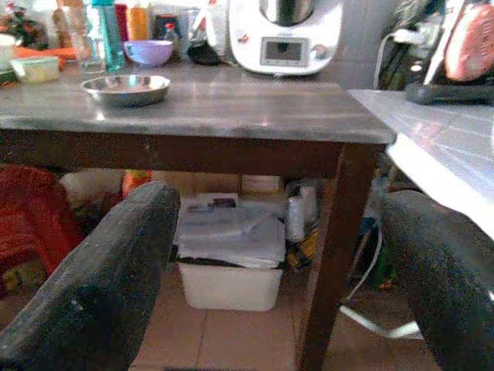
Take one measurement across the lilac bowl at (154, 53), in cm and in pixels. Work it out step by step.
Real size ≈ 12.4 cm
Opposite edges: (126, 53), (171, 53)
Size in pixels = 171 - 126 = 45 px
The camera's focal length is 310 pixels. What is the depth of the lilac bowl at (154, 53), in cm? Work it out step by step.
Depth = focal length × real size / size in pixels = 310 × 12.4 / 45 = 85.4 cm
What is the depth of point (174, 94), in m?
0.627
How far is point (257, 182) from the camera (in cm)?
108.6
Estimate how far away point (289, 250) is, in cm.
111.8
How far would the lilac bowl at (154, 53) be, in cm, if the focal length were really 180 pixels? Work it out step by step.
Depth = focal length × real size / size in pixels = 180 × 12.4 / 45 = 49.6 cm
